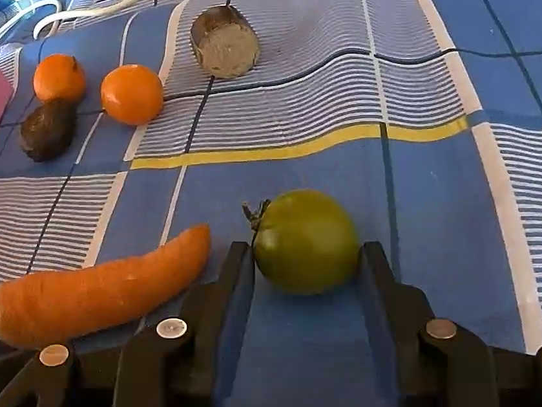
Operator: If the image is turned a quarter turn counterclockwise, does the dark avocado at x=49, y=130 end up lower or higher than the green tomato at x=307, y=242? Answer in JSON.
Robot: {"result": "lower"}
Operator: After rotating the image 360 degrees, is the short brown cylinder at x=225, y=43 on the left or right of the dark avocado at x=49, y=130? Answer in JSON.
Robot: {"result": "right"}
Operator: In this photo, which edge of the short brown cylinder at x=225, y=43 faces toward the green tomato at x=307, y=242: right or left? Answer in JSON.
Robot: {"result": "right"}
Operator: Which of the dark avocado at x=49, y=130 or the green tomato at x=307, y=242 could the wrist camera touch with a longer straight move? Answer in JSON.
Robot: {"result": "the dark avocado"}
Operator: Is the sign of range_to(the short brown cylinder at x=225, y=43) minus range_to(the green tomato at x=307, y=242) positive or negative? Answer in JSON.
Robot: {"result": "positive"}
